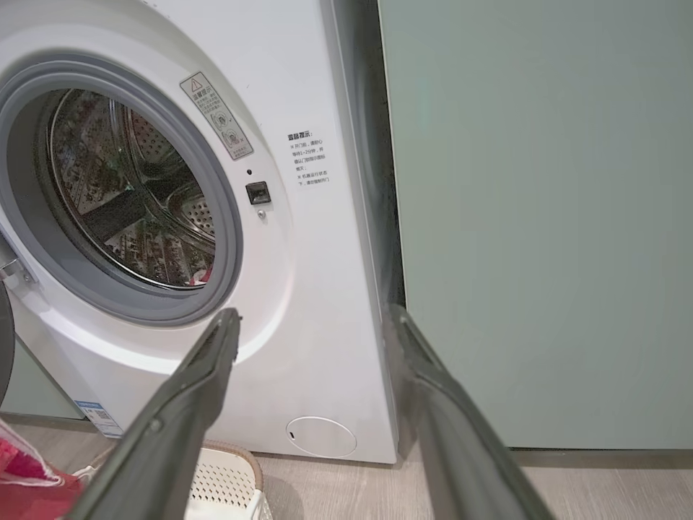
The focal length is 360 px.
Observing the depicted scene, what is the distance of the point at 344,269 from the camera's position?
0.37m

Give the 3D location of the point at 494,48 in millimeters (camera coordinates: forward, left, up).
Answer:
(266, -108, 155)

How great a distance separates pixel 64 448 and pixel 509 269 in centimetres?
96.3

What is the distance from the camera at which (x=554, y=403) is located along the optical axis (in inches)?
17.70

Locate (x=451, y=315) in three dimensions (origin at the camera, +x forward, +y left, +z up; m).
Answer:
(0.394, -0.112, -0.060)

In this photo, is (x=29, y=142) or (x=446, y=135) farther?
(x=29, y=142)

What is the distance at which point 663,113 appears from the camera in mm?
278

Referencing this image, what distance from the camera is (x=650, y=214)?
319mm

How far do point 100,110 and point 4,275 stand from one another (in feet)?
1.06

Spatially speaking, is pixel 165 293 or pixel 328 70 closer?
pixel 328 70

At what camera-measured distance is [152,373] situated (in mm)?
512

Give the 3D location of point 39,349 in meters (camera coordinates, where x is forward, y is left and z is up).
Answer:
(0.530, 0.519, -0.152)

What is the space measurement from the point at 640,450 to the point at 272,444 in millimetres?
522

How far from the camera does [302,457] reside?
0.61 meters

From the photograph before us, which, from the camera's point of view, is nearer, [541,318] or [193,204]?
[541,318]

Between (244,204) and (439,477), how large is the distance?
0.34 metres

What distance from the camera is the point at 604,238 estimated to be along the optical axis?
1.097 ft

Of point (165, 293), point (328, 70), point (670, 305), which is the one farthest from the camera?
point (165, 293)

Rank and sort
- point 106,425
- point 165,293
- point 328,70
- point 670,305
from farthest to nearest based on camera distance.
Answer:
1. point 106,425
2. point 165,293
3. point 670,305
4. point 328,70

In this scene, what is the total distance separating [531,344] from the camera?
1.327 feet

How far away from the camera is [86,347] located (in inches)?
19.75

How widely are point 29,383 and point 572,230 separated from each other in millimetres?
905

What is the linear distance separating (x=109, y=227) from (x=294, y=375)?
437mm
